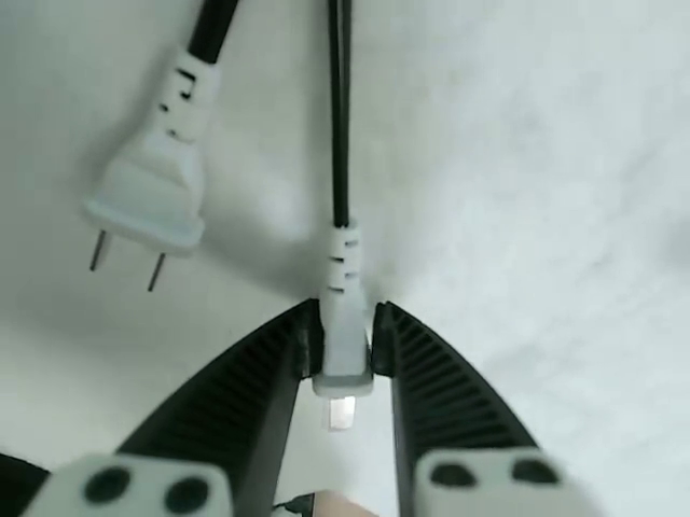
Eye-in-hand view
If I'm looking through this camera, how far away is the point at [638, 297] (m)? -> 0.118m.
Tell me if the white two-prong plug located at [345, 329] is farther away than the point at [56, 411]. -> Nope.
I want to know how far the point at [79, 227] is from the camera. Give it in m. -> 0.111m.
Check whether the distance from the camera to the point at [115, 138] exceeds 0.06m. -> Yep.
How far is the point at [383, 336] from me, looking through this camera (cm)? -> 11.4cm.
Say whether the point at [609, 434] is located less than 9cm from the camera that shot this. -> Nope.
